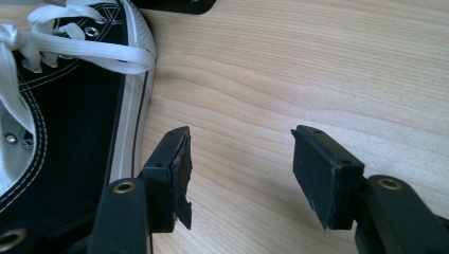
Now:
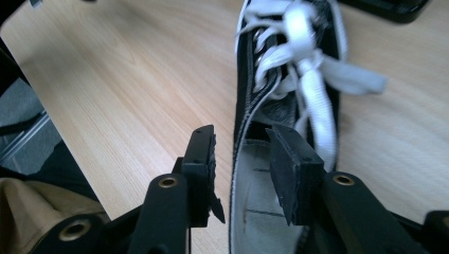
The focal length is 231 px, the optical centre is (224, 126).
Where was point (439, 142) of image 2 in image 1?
[228, 99]
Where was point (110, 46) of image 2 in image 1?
out of view
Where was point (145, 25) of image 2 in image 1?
out of view
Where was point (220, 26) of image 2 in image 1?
hidden
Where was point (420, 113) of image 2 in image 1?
[214, 79]
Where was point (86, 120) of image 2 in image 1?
out of view
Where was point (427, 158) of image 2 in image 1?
[219, 116]
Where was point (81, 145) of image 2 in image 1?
out of view
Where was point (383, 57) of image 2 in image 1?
[188, 42]
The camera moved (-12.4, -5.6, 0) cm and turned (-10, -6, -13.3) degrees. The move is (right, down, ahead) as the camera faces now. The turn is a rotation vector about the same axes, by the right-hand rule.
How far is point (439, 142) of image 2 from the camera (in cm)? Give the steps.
Match in image 1: (228, 99)
Lens distortion: small
Without the rotation = (228, 99) rotated by (10, 6, 13.3) degrees = (264, 61)
Parallax in x = 264 - 439 = -175 px
Pixels from centre = 264 - 224 = 40 px
Depth = (focal length * move right - pixels from centre * move ahead) / parallax = (231 * (-12.4) - 40 * 0) / (-175) = (-2864.4 - 0) / (-175) = -2864.4 / (-175) = 16.4 cm
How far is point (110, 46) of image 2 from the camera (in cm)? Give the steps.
Match in image 1: out of view, so can't triangulate
Depth by eye ≈ 30.4 cm
